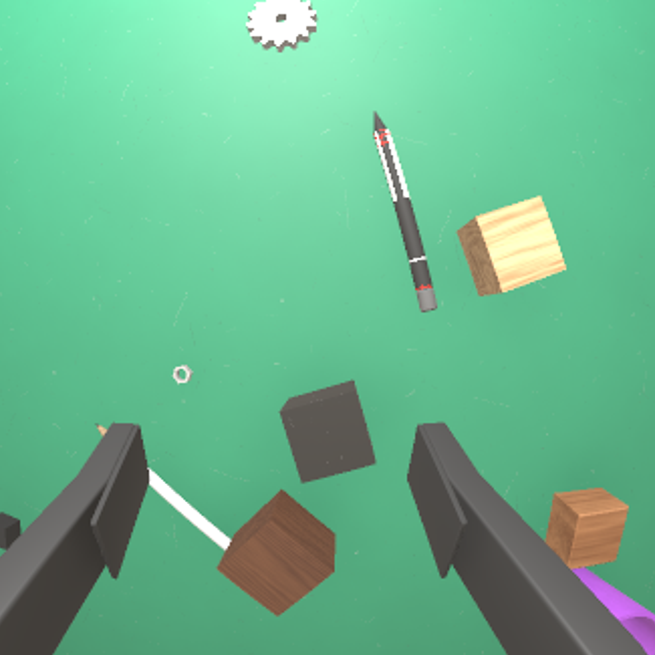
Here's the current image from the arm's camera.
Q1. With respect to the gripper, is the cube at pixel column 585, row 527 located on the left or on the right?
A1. The cube at pixel column 585, row 527? right.

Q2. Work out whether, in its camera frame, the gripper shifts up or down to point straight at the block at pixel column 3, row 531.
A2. Shift down.

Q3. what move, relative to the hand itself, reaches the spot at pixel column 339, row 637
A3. 4.0cm to the right, 20.3cm down and 4.5cm forward.

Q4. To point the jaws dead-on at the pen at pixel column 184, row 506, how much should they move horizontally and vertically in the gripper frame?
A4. Move 5.8cm to the left and 11.2cm down.

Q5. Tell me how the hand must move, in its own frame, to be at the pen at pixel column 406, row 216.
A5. 7.0cm to the right, 5.4cm up and 12.9cm forward in the hand's frame.

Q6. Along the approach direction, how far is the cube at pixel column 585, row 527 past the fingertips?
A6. About 2.8cm, forward only.

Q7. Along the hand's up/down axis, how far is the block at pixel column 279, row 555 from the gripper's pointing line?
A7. I'd say 10.1cm down.

